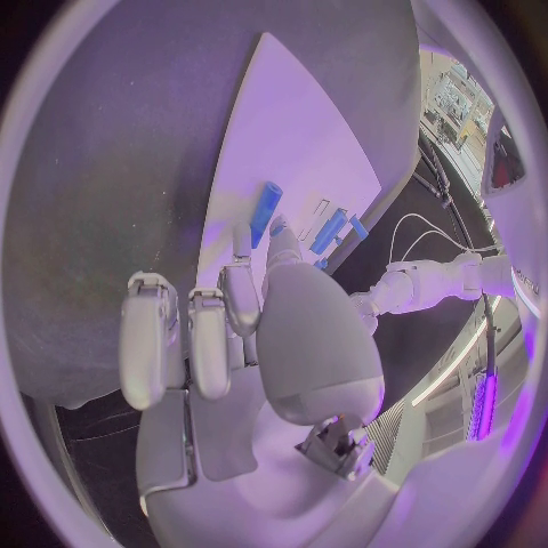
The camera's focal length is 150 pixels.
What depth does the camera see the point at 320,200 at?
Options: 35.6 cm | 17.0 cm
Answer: 17.0 cm
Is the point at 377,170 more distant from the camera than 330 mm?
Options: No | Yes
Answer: No
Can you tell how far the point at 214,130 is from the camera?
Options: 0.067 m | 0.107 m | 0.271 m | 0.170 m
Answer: 0.067 m
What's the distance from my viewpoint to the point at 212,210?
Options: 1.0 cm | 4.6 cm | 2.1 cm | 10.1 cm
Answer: 10.1 cm
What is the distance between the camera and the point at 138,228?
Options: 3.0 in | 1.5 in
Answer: 3.0 in
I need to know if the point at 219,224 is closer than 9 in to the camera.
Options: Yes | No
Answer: Yes
